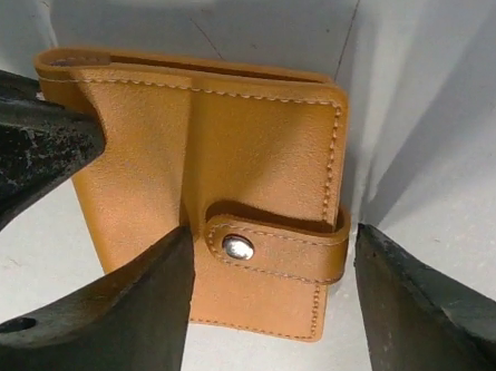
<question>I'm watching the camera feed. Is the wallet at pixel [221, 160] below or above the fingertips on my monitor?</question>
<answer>above</answer>
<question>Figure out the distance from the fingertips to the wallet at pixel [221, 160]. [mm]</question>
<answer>37 millimetres</answer>
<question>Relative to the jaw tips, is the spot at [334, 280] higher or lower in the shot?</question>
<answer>lower</answer>
